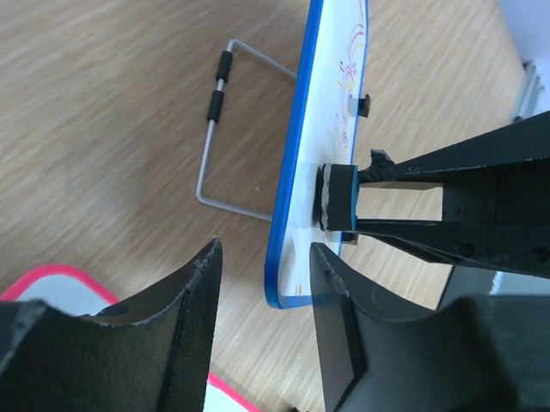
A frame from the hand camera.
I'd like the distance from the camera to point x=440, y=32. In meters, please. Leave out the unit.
0.545
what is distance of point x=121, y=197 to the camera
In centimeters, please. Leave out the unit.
24.0
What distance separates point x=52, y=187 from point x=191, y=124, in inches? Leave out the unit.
4.4
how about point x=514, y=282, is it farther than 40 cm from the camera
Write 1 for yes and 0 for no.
1
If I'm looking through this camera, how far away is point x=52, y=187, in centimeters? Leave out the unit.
21.6
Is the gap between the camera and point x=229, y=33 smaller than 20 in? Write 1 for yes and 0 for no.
1
